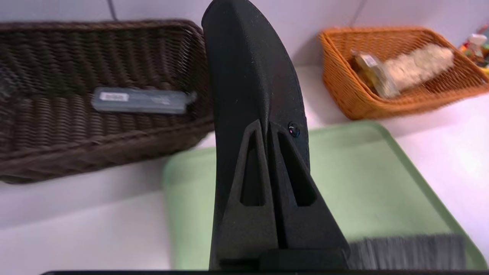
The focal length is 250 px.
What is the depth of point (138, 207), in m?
0.30
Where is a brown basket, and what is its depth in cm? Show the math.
Pixel: (76, 115)
Edge pixels: (104, 22), (107, 167)
Size in pixels = √((107 − 104)² + (167 − 22)²) = 145 px
True size ≈ 18.7 cm
Depth = focal length × true size / size in pixels = 250 × 18.7 / 145 = 32.2 cm
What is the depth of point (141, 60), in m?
0.36
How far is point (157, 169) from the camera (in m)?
0.33
